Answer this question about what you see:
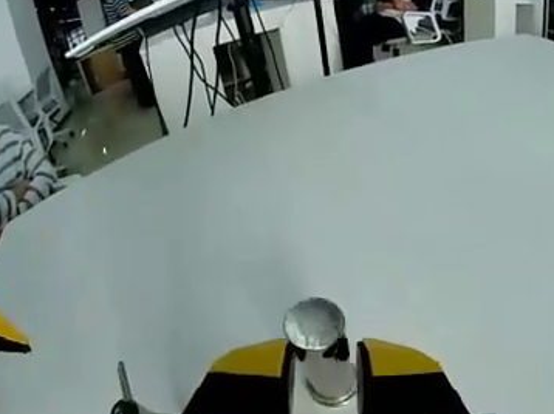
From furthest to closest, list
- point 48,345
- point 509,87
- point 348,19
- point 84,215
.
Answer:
1. point 348,19
2. point 509,87
3. point 84,215
4. point 48,345

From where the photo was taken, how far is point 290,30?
66.04 inches

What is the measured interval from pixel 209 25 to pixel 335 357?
1.901 m

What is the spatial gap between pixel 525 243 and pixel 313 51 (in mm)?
1850

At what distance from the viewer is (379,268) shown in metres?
0.184

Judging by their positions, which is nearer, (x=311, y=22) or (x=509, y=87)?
(x=509, y=87)

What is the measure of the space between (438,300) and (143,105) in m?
3.564

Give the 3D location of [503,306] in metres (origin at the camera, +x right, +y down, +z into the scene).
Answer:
(0.120, 0.055, 0.140)

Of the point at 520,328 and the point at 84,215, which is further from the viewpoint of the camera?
the point at 84,215

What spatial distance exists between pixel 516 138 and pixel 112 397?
0.385 metres

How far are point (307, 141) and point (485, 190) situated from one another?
17.3 centimetres

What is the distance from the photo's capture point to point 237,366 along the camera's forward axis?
3.57 inches

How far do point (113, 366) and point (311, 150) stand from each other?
0.244 meters

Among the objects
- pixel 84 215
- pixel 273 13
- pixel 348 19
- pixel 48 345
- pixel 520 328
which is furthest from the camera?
pixel 348 19

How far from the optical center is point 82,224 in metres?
0.295

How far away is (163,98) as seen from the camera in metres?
1.794

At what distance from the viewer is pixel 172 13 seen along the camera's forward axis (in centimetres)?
40.3

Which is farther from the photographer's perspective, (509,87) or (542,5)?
(542,5)

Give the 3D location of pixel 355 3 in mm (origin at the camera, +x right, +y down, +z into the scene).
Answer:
(536, -1478, 1998)

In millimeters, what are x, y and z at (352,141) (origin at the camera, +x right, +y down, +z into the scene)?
(71, -62, 301)

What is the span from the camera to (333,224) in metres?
0.221

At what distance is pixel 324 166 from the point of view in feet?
0.908

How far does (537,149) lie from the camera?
229mm
